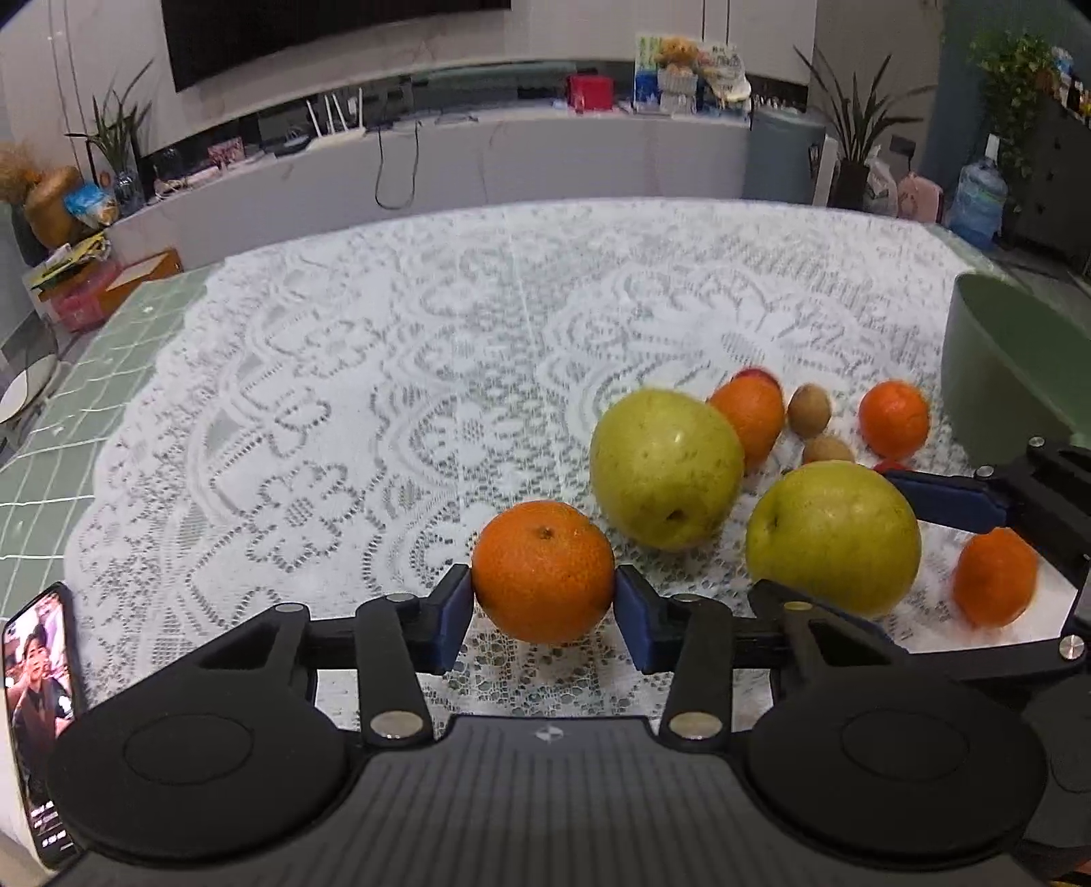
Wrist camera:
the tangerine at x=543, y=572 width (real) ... 4 centimetres
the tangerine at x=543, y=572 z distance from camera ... 13 centimetres
